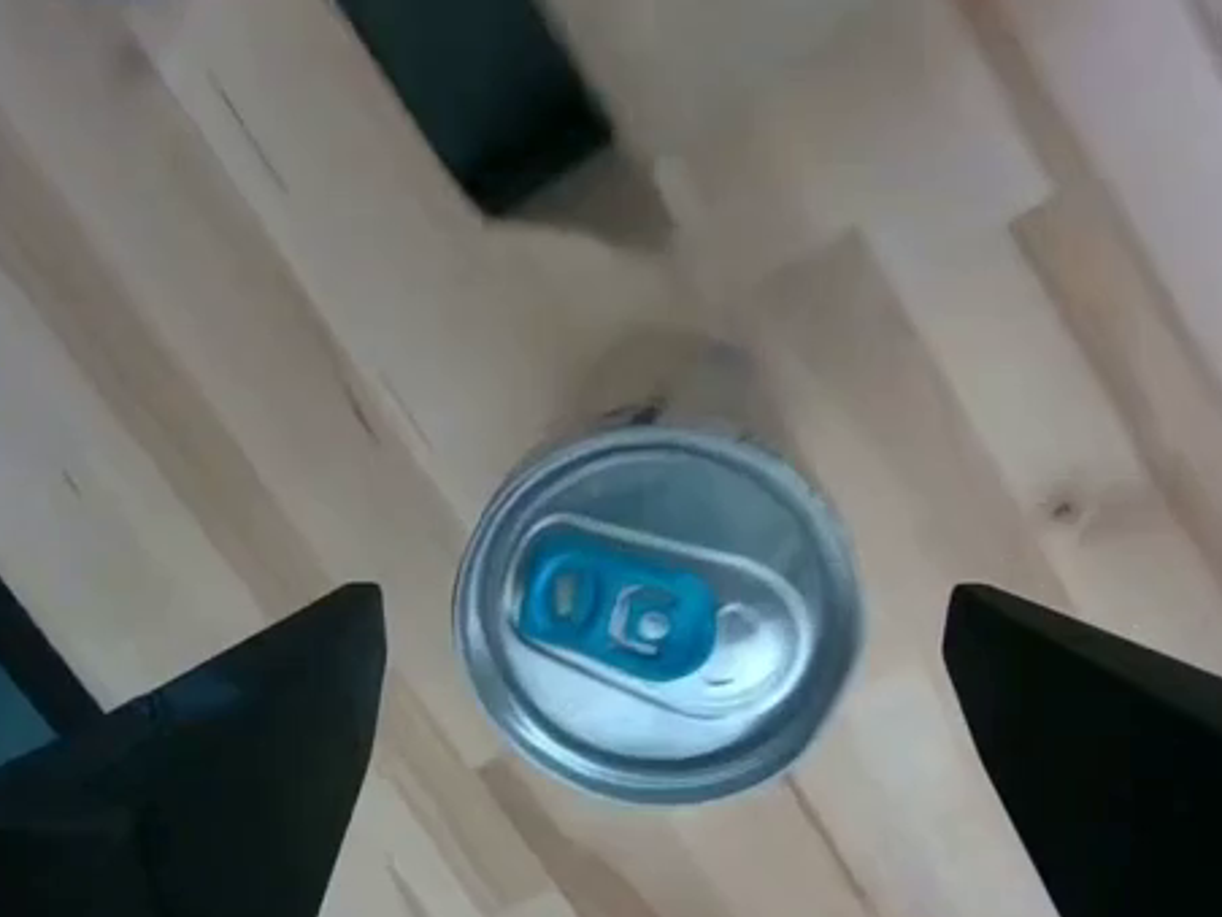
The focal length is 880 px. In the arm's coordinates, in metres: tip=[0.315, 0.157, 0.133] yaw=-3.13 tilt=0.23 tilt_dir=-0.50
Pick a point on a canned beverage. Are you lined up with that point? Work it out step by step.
Canned beverage: at (655, 585)
Where the gripper would land: (693, 611)
Gap right in the image ≈ -0.005 m
Gap up in the image ≈ 0.004 m
Image right, in the arm's axes = (cos(yaw), sin(yaw)) = (cos(-3.13), sin(-3.13)) = (-1.000, -0.012)
Image up, in the arm's axes = (-sin(yaw), cos(yaw)) = (0.012, -1.000)
Move = gap right * image right + gap up * image up = -0.005 * (-1.000, -0.012) + 0.004 * (0.012, -1.000) = (0.005, -0.004) m
New position = tip + move = (0.315, 0.157) + (0.005, -0.004) = (0.320, 0.153) m
Length of the move = sqrt(0.005^2 + (-0.004)^2) = 0.006 m
Lined up (within 0.02 m)? 0.006 < 0.02, so yes
